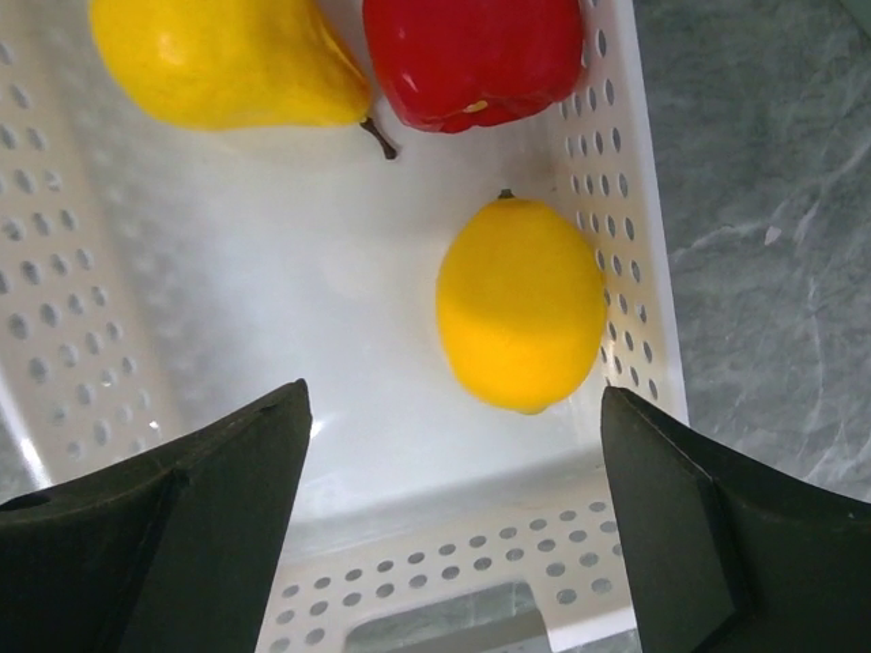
Prompt: In the horizontal range covered by the yellow pear-shaped fruit at pixel column 225, row 64 and the red pepper at pixel column 474, row 57, is the yellow pear-shaped fruit at pixel column 225, row 64 at the right or left end?
Options: left | right
Response: left

Prompt: Scanning the image from right to left, is the red pepper at pixel column 474, row 57 passed before the yellow pear-shaped fruit at pixel column 225, row 64?
Options: no | yes
Response: yes

Prompt: In an upside-down mirrored copy of this picture, flipped only top to bottom, which half holds the part of the white basket at pixel column 177, row 268: left or right?
Options: right | left
Response: left

